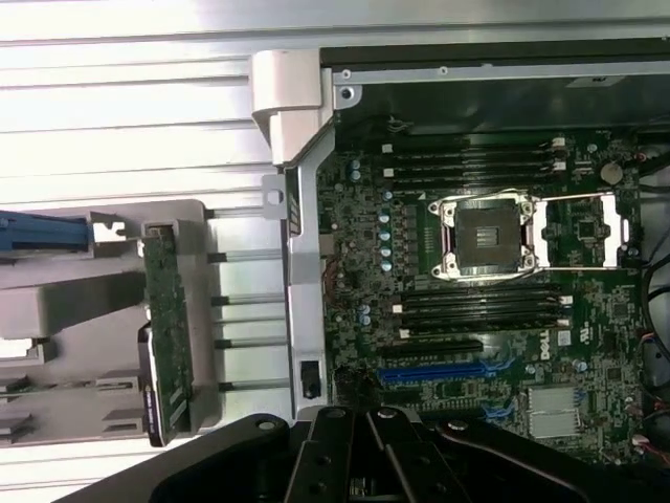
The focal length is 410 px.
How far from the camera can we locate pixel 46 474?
1.249ft

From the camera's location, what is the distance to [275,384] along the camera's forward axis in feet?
1.262

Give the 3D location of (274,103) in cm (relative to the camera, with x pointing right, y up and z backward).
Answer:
(-3.0, 7.7, -20.8)

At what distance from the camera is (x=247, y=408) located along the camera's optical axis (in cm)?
38.5

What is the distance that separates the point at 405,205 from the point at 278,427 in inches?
11.10

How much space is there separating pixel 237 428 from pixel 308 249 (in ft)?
0.438

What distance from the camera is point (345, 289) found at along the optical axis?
1.183 ft

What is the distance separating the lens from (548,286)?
36.4 cm

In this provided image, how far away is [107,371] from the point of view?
37.2cm

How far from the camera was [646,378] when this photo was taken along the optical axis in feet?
1.230

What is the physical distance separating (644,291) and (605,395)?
100 mm

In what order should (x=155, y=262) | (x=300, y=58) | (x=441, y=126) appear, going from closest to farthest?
(x=300, y=58), (x=155, y=262), (x=441, y=126)

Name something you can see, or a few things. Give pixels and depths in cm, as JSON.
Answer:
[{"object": "gpu", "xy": [168, 325], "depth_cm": 31.6}, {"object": "motherboard", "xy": [471, 274], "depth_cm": 36.4}]

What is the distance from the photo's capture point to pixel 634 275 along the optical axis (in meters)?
0.371

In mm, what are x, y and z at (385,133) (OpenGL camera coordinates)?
(43, 101, -340)

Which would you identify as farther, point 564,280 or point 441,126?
point 564,280

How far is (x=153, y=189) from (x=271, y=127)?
0.207m

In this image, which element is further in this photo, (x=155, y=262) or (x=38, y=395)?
(x=38, y=395)
